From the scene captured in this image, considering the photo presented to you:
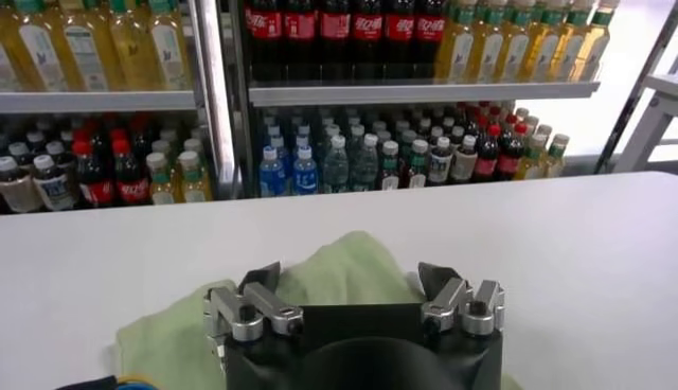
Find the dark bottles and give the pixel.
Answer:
(328, 21)

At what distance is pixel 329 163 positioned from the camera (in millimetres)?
638
